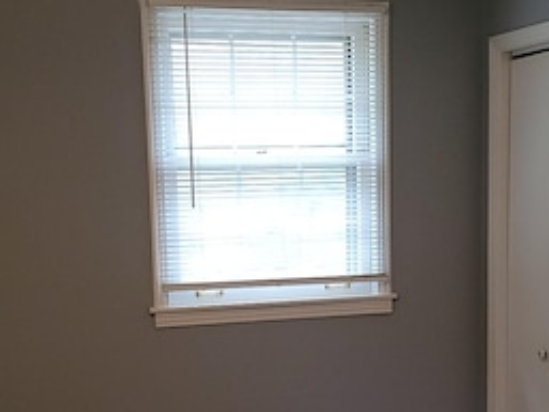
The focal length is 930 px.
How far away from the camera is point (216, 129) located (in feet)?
11.1

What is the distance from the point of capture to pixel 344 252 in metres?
3.54

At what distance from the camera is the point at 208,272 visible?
3380 millimetres

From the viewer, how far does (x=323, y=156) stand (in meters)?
3.51

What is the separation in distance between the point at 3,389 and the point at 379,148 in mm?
1622

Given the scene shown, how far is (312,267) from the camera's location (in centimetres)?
349

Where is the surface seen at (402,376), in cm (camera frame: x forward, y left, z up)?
(360, -51, -67)

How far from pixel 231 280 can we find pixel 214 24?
0.91m

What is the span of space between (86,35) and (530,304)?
184 centimetres

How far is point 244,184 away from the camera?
3.42 m

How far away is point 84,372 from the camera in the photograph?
326 cm

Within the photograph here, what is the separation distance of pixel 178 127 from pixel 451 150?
1070mm

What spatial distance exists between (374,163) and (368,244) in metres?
0.31

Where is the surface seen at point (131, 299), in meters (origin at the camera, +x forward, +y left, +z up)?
(3.30, 0.51, -0.34)

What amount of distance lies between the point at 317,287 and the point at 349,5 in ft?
3.41

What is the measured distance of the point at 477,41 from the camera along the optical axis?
3.68 metres

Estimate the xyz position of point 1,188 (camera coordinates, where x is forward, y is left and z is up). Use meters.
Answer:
(3.19, 0.92, 0.05)

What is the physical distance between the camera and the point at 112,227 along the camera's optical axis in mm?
3283
